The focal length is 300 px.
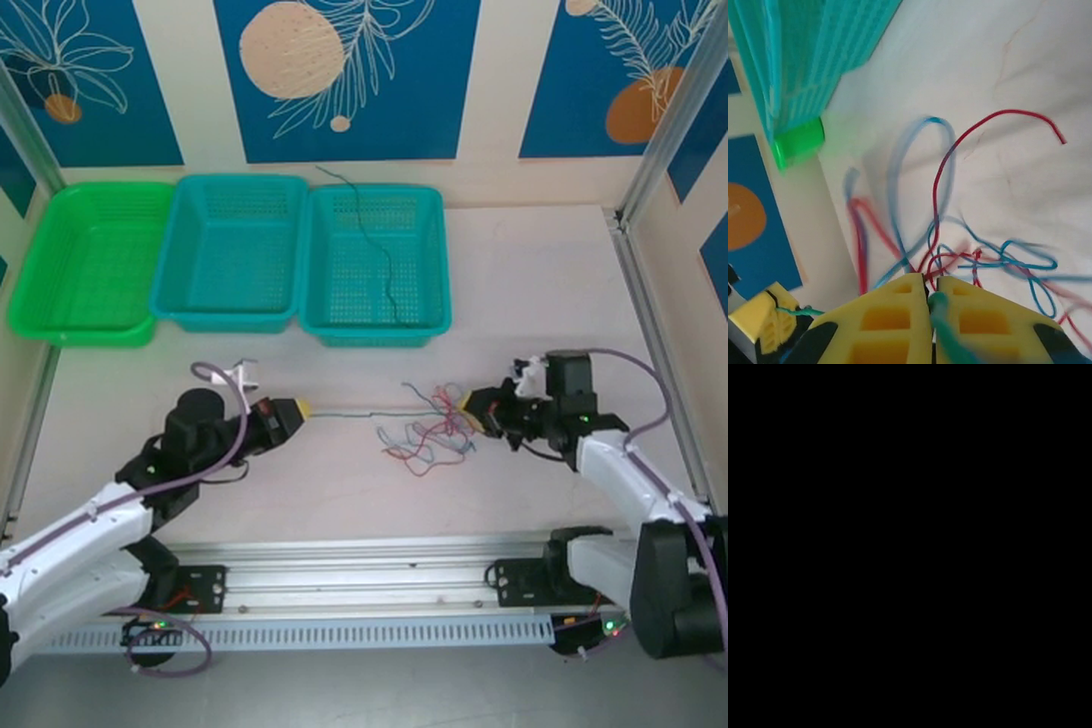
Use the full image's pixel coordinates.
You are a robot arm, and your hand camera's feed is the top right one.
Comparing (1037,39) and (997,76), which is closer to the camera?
(1037,39)

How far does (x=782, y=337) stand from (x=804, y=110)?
0.332 m

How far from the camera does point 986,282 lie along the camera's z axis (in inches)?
9.15

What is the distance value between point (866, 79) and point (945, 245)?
20.3 cm

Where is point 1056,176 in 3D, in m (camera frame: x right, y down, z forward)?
(0.074, -0.002, 0.146)

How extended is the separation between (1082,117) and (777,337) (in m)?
0.324

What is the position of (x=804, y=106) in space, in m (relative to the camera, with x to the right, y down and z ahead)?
(-0.160, -0.115, 0.464)

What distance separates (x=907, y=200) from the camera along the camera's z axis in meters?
0.332

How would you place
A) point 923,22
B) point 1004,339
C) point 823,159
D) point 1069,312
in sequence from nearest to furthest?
point 1004,339 < point 1069,312 < point 923,22 < point 823,159

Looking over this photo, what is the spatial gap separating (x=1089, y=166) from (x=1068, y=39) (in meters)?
0.056

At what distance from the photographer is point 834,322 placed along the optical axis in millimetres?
65

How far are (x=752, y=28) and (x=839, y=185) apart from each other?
1.242ft

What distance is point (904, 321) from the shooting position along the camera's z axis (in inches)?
2.83

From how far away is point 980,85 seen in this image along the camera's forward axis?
0.178 metres

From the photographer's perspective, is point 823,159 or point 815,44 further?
point 823,159

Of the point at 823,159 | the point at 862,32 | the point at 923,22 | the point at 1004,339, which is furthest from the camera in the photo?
the point at 823,159

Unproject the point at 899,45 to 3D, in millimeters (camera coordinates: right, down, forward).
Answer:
(-9, -115, 253)

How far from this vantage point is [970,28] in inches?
6.75

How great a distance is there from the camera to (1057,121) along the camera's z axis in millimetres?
136

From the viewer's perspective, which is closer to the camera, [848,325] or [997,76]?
[848,325]

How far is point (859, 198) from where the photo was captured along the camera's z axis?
1.722 feet

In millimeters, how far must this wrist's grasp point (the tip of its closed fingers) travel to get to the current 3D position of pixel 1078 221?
90

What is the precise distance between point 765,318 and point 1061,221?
26.6 cm

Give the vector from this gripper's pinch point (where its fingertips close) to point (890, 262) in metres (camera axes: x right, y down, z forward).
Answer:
(-0.037, 0.091, 0.370)

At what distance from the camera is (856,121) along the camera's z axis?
41.3cm

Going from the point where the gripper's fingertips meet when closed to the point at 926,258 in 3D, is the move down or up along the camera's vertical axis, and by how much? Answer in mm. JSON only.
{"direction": "down", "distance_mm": 50}

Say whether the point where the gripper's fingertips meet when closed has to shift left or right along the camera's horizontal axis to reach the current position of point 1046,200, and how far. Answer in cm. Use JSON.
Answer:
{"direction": "right", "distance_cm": 6.6}
